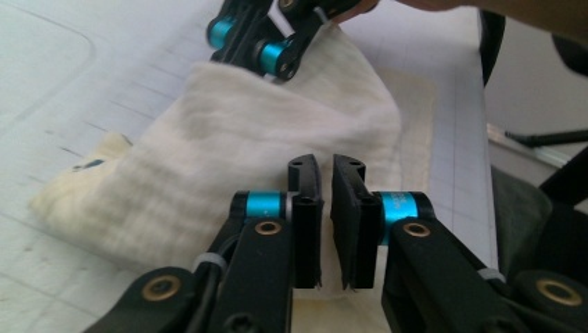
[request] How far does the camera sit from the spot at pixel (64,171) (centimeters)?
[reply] 15.1 cm
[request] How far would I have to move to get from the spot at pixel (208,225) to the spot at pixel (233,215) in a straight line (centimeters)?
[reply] 2.1 cm
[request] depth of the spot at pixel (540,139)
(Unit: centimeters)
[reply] 114.5 cm
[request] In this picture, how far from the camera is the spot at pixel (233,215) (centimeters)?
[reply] 7.7 cm
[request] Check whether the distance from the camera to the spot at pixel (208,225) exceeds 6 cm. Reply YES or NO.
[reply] YES
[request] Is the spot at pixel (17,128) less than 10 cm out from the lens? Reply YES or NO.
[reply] NO
